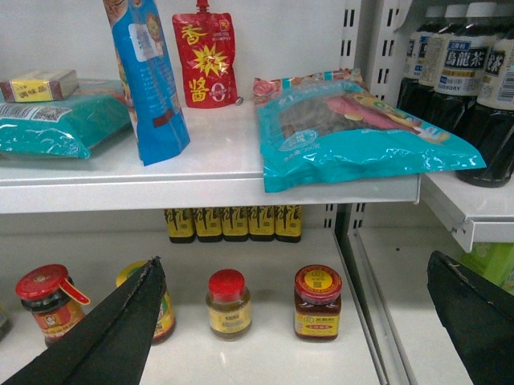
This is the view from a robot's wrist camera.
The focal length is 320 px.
whats the distance to the teal bag at x=353, y=136 from the gripper fingers
No need to be exact. Write numbers in words.
Answer:
two hundred forty-six millimetres
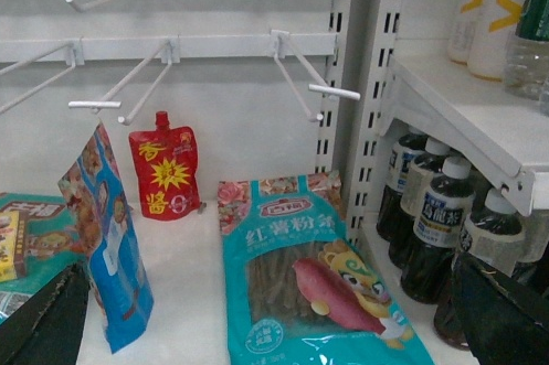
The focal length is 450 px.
whats the distance to the noodle packet from the gripper fingers
No need to be exact. Write numbers in words.
Answer:
four hundred thirty millimetres
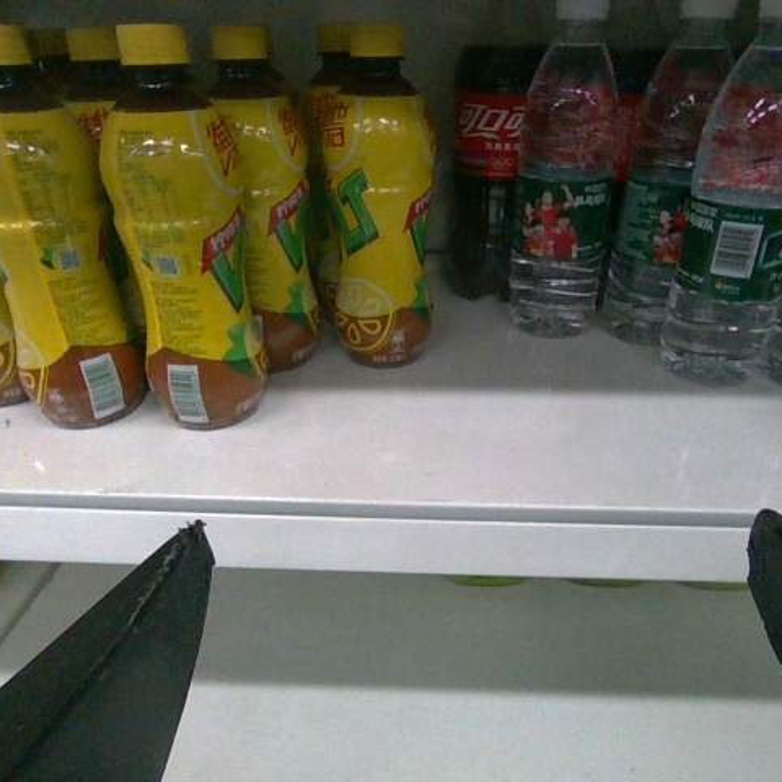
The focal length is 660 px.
whats the distance to the dark cola bottle at x=487, y=163 from the gripper fingers
No need to be exact. Write numbers in words.
Answer:
four hundred thirty-two millimetres
